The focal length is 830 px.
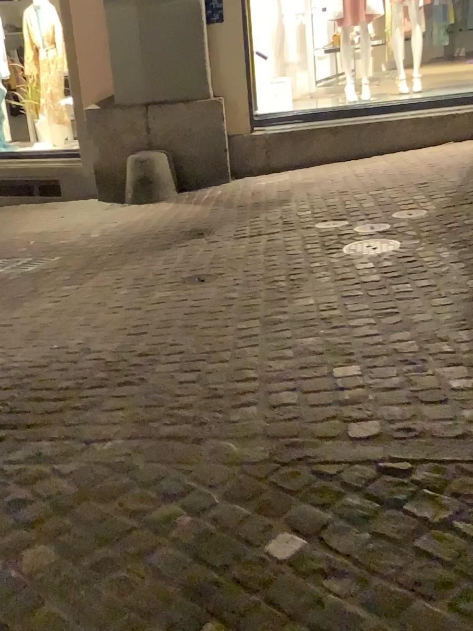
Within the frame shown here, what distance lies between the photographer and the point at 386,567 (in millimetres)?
1839

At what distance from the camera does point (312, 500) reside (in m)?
2.10

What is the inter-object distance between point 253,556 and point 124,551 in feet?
1.04

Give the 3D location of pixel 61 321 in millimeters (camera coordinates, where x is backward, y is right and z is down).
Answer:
(-3847, -817, 26)

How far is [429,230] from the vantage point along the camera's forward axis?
450 cm

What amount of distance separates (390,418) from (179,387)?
0.77m

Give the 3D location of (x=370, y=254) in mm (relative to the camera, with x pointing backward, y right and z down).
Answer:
(-4199, 677, -309)

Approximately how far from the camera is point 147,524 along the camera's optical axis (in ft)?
6.89

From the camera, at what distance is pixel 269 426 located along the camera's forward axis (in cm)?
250

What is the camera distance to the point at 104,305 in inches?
157

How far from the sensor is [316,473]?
2.22 meters

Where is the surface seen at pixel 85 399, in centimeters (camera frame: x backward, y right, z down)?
(-288, -53, 29)

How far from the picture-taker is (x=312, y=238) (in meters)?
4.70

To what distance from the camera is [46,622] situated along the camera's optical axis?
5.97ft
